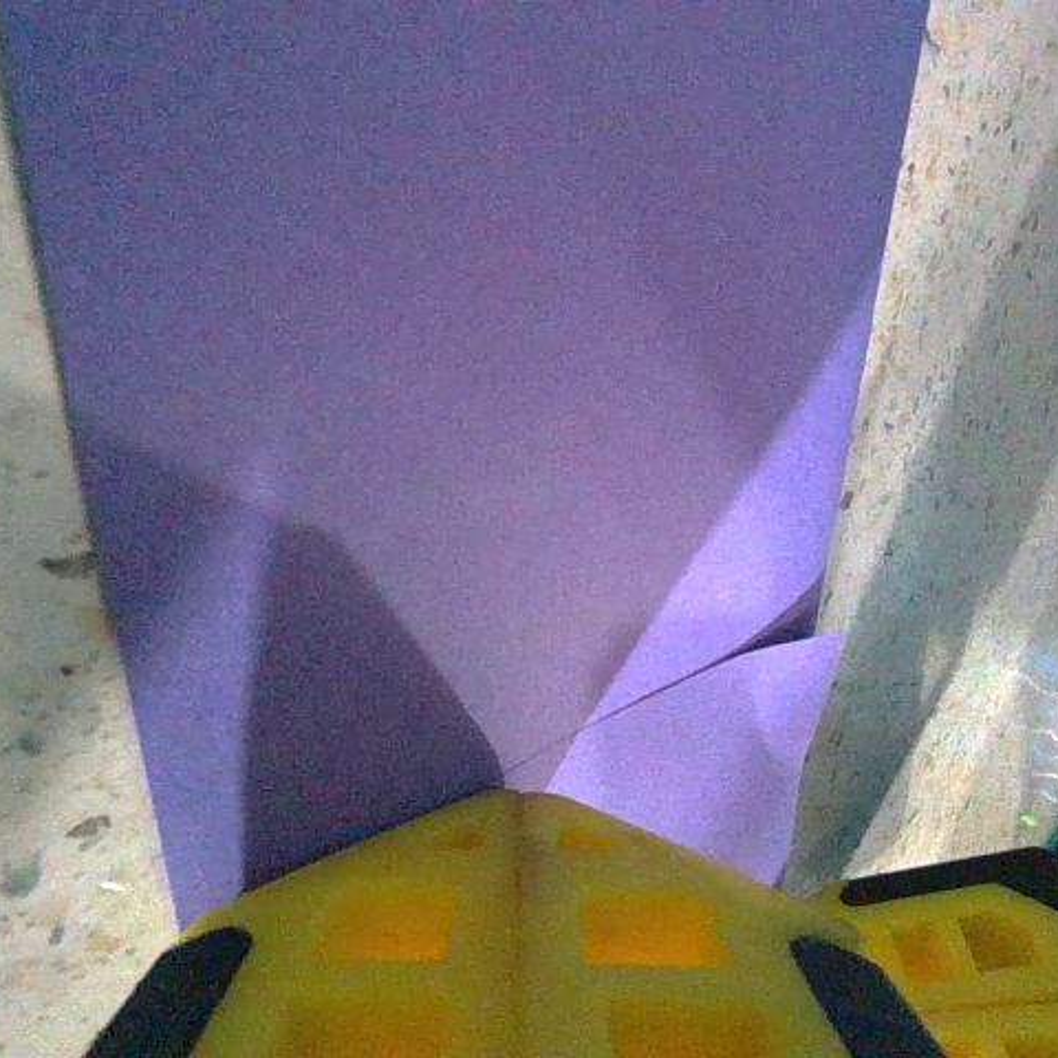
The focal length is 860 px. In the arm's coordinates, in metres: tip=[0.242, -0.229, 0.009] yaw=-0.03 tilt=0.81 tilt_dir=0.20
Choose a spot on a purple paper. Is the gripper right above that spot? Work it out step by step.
Purple paper: at (448, 303)
Where the gripper would land: (507, 837)
Offset right in the image ~ -0.008 m
Offset up in the image ~ 0.057 m
Image right, in the arm's axes = (cos(yaw), sin(yaw)) = (cos(-0.03), sin(-0.03)) = (1.000, -0.030)
Image up, in the arm's axes = (-sin(yaw), cos(yaw)) = (0.030, 1.000)
Move = offset right * image right + offset up * image up = -0.008 * (1.000, -0.030) + 0.057 * (0.030, 1.000) = (-0.006, 0.057) m
Goal = tip + move = (0.242, -0.229) + (-0.006, 0.057) = (0.236, -0.172) m
Distance to move = sqrt((-0.006)**2 + 0.057**2) = 0.057 m
Lined up (within 0.02 m)? 0.057 >= 0.02, so no
